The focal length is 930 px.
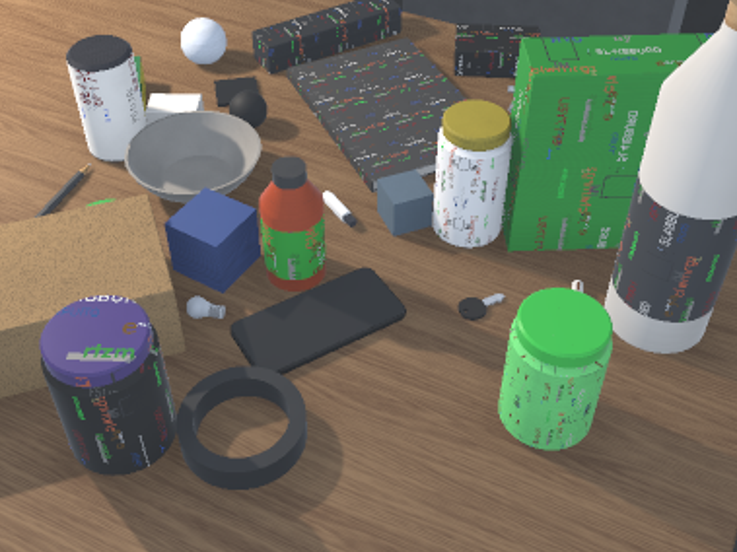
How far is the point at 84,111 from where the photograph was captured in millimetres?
950

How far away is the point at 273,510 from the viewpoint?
70.2cm

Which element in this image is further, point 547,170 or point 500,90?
point 500,90

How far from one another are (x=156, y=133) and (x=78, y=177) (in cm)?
9.4

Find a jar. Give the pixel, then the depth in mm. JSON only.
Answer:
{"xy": [109, 383], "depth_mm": 645}

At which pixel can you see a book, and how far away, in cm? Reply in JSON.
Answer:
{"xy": [380, 107], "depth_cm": 104.2}

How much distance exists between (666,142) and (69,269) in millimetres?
484

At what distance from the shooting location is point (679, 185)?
0.689m

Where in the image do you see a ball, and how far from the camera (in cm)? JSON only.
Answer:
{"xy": [203, 41], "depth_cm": 108.9}

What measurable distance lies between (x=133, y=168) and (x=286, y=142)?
0.174m

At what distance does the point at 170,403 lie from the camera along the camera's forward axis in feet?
2.354

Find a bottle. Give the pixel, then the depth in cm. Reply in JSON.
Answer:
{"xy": [292, 228], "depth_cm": 80.4}

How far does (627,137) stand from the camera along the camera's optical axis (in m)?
0.806

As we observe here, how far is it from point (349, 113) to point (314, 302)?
284 mm

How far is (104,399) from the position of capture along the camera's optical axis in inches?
25.53

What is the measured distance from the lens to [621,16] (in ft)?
7.002

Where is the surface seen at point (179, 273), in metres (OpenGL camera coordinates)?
(-0.178, 0.003, -0.876)

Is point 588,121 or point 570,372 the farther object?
point 588,121

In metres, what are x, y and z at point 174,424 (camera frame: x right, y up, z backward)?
(-0.153, -0.117, -0.734)

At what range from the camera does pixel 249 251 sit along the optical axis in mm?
871
